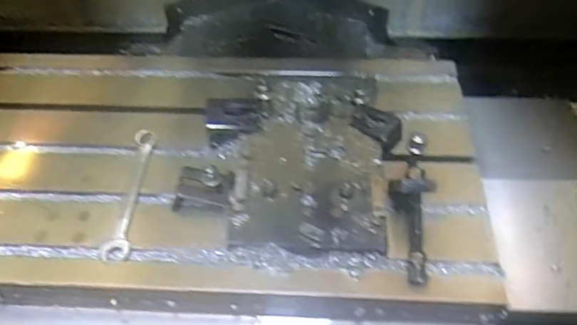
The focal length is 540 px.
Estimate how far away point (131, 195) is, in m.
0.924
